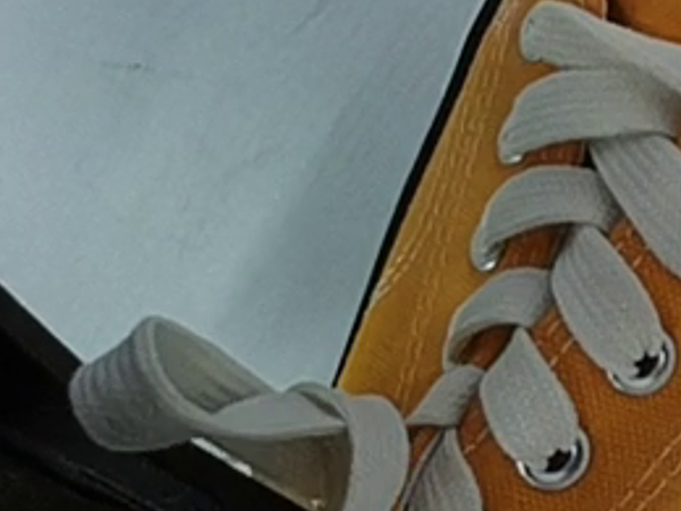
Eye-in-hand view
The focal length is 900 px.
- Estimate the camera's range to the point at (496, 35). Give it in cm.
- 14.9 cm
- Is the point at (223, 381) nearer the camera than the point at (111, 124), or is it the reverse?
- The point at (223, 381)
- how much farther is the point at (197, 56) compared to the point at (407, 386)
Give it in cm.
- 9.6 cm
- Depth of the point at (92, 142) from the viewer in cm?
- 26.7 cm
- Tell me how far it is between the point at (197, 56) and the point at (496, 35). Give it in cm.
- 11.6 cm
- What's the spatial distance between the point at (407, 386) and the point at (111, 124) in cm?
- 15.3 cm
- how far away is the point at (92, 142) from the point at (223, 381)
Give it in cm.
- 17.4 cm
